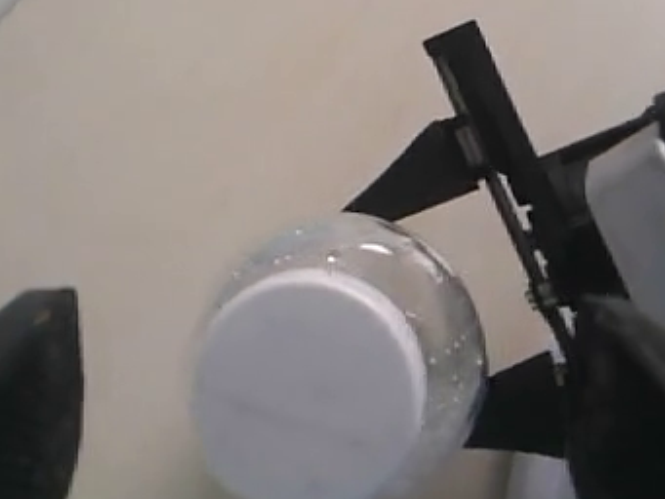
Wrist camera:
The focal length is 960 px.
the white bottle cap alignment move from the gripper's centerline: 0.003 metres to the left, then 0.021 metres down
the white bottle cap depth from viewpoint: 0.153 metres
